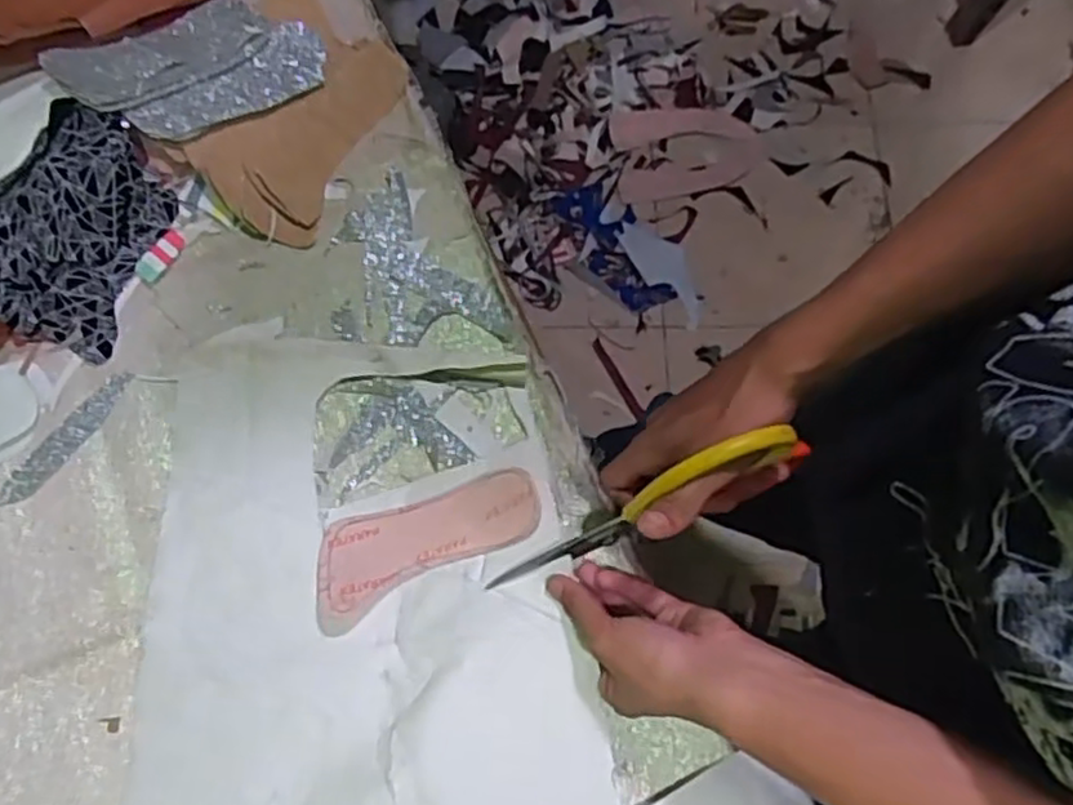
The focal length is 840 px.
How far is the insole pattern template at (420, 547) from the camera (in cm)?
58.3
